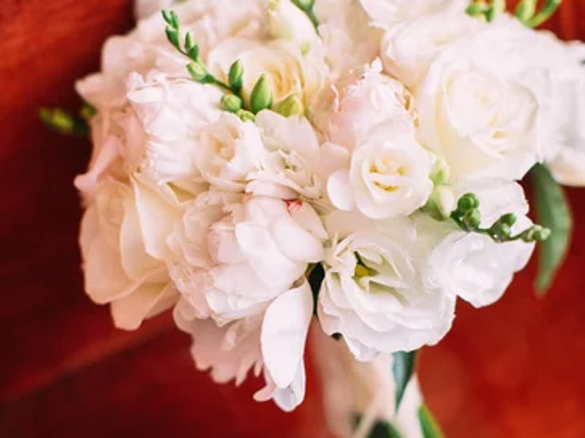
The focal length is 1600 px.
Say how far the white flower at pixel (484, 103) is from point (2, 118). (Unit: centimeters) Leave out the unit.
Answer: 27.0
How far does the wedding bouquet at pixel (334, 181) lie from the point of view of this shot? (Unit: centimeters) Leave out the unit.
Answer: 66.4
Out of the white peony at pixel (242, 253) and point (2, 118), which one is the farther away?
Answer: point (2, 118)
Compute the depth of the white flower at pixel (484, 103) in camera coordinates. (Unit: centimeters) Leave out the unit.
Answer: 69.3
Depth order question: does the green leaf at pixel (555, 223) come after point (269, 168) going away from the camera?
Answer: yes
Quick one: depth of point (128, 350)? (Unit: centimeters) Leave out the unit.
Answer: 98.1
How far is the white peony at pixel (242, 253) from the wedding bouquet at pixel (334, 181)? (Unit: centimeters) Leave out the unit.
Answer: 4.8
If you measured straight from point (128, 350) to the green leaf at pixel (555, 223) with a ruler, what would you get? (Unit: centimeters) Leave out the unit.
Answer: 31.1
